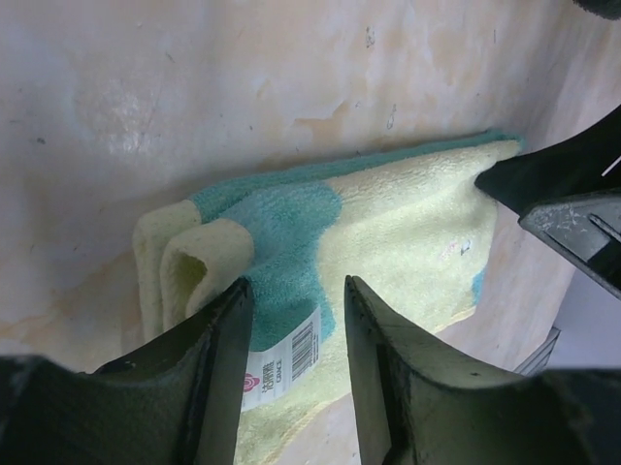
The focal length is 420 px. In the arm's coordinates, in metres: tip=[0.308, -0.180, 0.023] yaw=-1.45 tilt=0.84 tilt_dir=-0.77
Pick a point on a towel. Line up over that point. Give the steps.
Towel: at (386, 222)
Spot straight below the gripper: (292, 285)
Gap right in the picture ≈ 0.060 m
Gap up in the picture ≈ 0.008 m
Picture right, in the arm's axes = (cos(yaw), sin(yaw)) = (cos(-1.45), sin(-1.45)) = (0.121, -0.993)
Picture up, in the arm's axes = (-sin(yaw), cos(yaw)) = (0.993, 0.121)
Move = gap right * picture right + gap up * picture up = 0.060 * (0.121, -0.993) + 0.008 * (0.993, 0.121) = (0.015, -0.059) m
Goal = tip + move = (0.308, -0.180) + (0.015, -0.059) = (0.323, -0.239) m
Length of the move = sqrt(0.015^2 + (-0.059)^2) = 0.061 m
Lined up before moving (within 0.02 m)? 0.061 >= 0.02, so no
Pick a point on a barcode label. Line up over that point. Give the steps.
Barcode label: at (280, 365)
Spot straight below the gripper: (292, 285)
Gap right in the picture ≈ -0.008 m
Gap up in the picture ≈ -0.029 m
Picture right, in the arm's axes = (cos(yaw), sin(yaw)) = (cos(-1.45), sin(-1.45)) = (0.121, -0.993)
Picture up, in the arm's axes = (-sin(yaw), cos(yaw)) = (0.993, 0.121)
Move = gap right * picture right + gap up * picture up = -0.008 * (0.121, -0.993) + (-0.029) * (0.993, 0.121) = (-0.030, 0.004) m
Goal = tip + move = (0.308, -0.180) + (-0.030, 0.004) = (0.278, -0.176) m
Length of the move = sqrt((-0.030)^2 + 0.004^2) = 0.030 m
Lined up before moving (within 0.02 m)? 0.030 >= 0.02, so no
